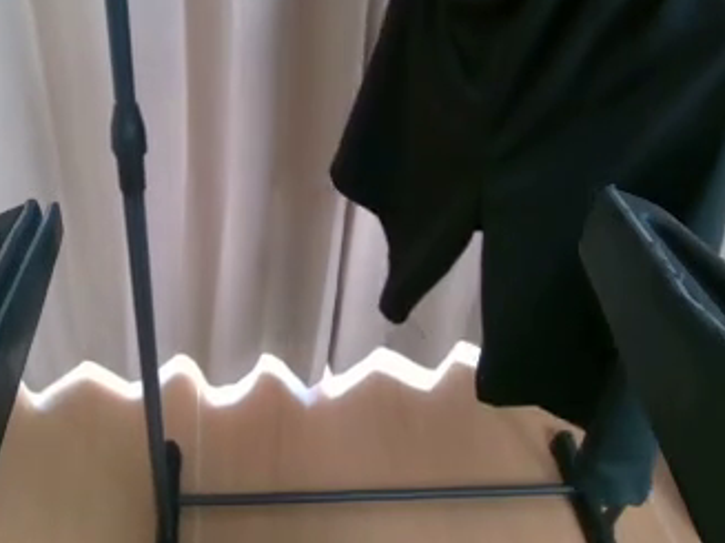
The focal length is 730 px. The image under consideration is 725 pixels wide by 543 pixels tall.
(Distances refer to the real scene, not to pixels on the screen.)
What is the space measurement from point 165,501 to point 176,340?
409mm

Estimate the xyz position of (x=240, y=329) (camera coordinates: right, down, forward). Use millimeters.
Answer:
(-250, 116, 1448)

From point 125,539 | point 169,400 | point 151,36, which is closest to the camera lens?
point 151,36

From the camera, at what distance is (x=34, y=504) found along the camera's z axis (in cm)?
127.2

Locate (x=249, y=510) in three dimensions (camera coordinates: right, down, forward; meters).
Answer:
(-0.212, 0.441, 1.327)

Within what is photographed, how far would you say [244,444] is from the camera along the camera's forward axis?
1440 mm

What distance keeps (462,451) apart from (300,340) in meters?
0.392

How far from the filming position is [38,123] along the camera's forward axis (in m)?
1.074

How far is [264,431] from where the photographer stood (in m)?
1.471

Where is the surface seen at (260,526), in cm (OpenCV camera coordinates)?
(-18.9, 46.1, 130.7)

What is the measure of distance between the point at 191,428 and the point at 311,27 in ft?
2.733

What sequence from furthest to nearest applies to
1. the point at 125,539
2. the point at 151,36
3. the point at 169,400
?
the point at 169,400 → the point at 125,539 → the point at 151,36

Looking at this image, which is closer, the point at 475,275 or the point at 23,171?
the point at 23,171

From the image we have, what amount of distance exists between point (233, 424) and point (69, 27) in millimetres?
838

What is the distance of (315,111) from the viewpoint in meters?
1.145

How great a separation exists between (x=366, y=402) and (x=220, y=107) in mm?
741

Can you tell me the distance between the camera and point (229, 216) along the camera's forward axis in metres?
1.244

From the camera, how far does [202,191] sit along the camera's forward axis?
3.963 feet

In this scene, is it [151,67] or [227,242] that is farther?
[227,242]

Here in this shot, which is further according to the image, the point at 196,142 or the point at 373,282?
the point at 373,282

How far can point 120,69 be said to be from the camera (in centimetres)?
61.2

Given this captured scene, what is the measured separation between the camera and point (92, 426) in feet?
4.639

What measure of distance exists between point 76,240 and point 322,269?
44.8cm
